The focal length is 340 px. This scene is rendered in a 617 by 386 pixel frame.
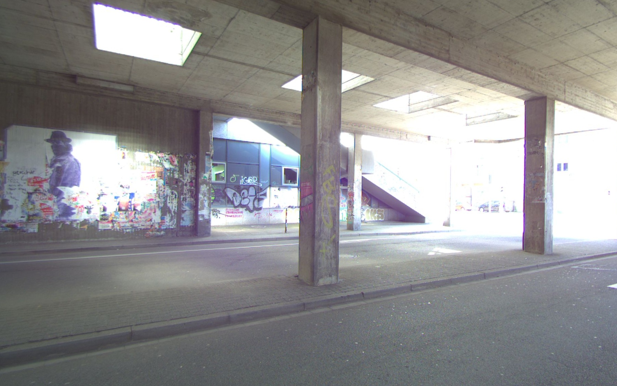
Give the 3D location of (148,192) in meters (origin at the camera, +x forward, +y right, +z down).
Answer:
(11.65, -5.49, -0.01)

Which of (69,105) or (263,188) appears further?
(263,188)

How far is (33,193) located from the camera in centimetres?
1009

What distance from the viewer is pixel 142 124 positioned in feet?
37.9

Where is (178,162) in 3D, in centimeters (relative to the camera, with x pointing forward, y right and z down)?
(1213, -464, -105)

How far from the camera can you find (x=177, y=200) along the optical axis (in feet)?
39.8

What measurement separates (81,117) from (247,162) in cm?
755

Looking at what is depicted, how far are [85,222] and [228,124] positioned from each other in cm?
776

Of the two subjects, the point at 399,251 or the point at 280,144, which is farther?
the point at 280,144

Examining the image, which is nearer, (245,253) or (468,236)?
(245,253)

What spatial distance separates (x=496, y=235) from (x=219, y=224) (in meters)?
12.3

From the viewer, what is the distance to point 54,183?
10343 mm

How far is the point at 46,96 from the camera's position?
1027cm

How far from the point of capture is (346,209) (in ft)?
52.9

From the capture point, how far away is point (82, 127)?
1068 centimetres

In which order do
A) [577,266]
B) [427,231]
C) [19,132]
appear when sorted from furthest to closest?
[427,231]
[19,132]
[577,266]

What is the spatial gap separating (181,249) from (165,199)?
127 inches

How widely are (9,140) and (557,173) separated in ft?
172

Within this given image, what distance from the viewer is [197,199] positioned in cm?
1227

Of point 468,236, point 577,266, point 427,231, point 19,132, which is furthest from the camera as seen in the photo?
point 427,231

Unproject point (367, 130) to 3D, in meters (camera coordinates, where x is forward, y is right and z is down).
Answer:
(16.37, 2.87, -2.91)

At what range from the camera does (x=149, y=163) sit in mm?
11622

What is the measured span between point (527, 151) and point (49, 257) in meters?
12.4
